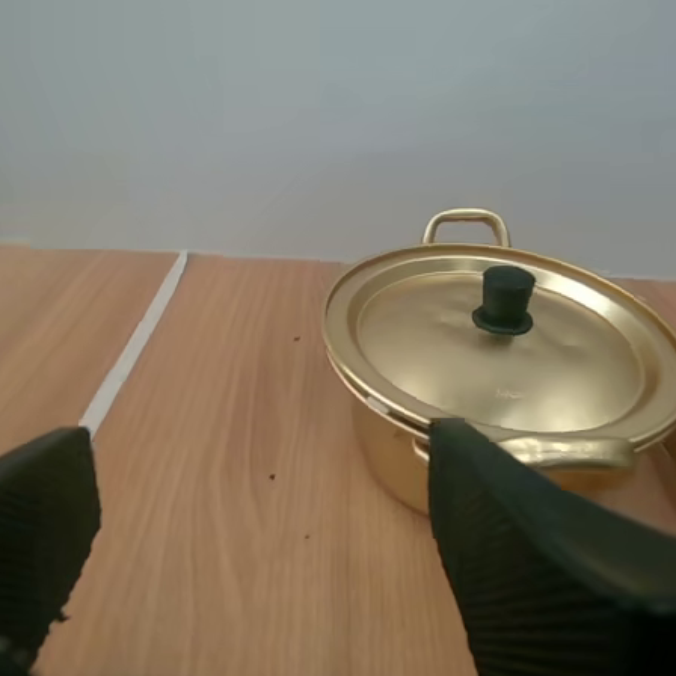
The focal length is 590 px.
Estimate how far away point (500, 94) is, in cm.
41.3
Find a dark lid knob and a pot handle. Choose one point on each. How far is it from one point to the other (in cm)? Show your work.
Dark lid knob: at (509, 284), depth ~ 26.5 cm
Pot handle: at (459, 215), depth ~ 35.9 cm
Gap in the image plane ~ 4.8 cm
Depth gap = 35.9 - 26.5 = 9.4 cm
Total distance = sqrt(gap in the image plane**2 + depth gap**2) = sqrt(4.8**2 + 9.4**2) = 10.6 cm
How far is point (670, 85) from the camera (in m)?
0.402
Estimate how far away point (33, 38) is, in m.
0.407
